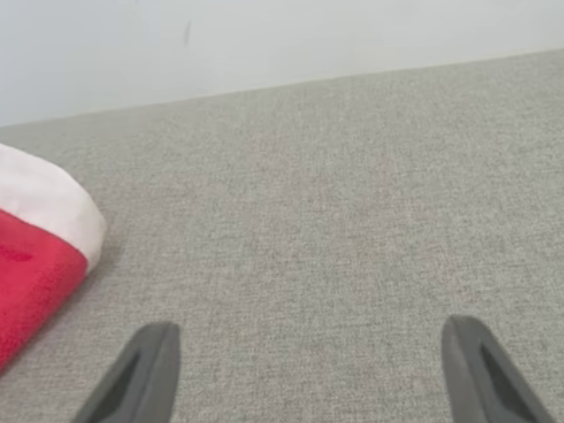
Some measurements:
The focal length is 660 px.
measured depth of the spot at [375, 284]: 9 in
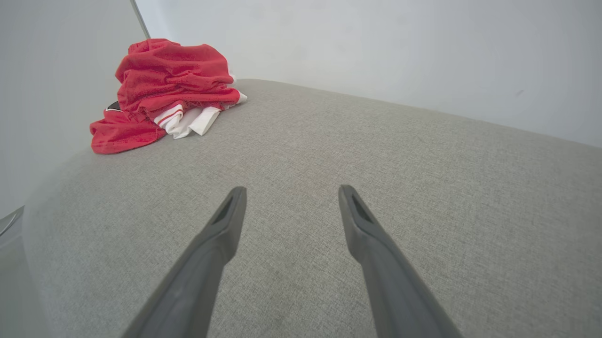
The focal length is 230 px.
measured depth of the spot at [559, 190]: 7 in
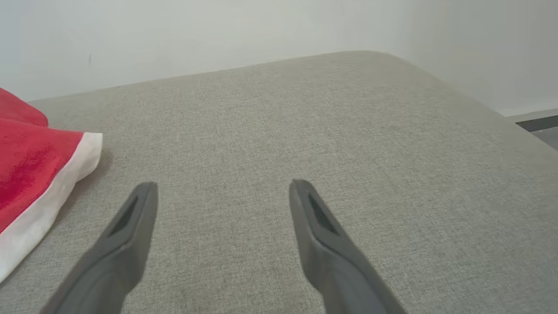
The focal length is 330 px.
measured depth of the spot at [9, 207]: 7 in
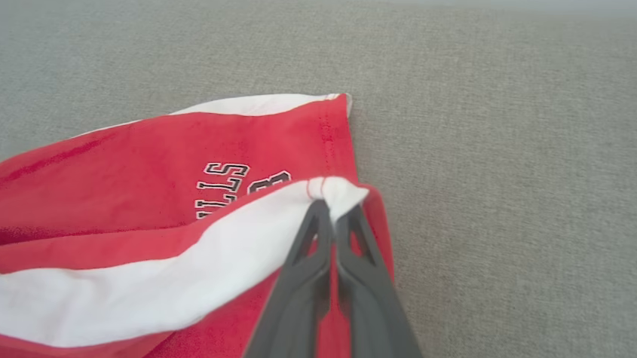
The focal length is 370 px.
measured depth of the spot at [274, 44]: 13 in
